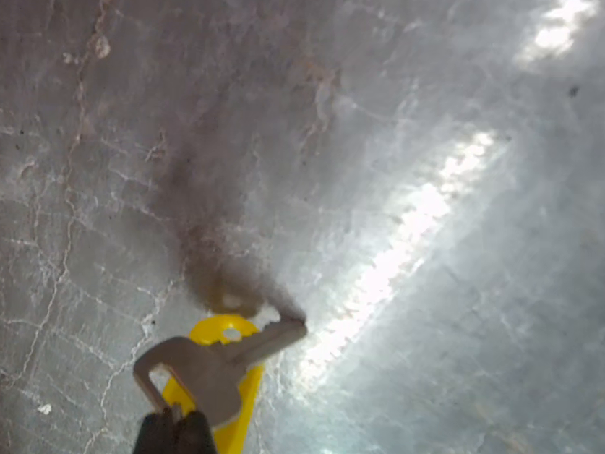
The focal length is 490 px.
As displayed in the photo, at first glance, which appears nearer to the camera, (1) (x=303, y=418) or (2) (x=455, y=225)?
(2) (x=455, y=225)

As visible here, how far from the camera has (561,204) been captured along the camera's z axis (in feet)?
0.443

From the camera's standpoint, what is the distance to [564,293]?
0.146 m

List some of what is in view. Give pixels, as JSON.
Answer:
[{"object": "yellow-tagged key", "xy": [219, 369]}]

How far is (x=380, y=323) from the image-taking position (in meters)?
0.151

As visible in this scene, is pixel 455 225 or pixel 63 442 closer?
pixel 455 225

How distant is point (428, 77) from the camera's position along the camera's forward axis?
12.1cm

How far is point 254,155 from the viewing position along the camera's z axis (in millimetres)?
129

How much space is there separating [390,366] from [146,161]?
8.9 cm

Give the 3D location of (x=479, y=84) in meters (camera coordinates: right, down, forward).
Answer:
(0.038, -0.031, 0.122)

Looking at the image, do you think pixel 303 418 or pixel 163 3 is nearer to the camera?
pixel 163 3

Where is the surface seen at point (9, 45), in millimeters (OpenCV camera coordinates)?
(-79, -46, 113)

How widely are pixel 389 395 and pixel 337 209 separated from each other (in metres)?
0.058

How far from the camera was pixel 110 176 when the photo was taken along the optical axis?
0.131m

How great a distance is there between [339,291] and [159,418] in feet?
0.224

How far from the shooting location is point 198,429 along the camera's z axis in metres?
0.089

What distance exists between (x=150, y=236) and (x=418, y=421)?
94mm

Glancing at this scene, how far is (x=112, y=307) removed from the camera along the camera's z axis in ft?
0.493
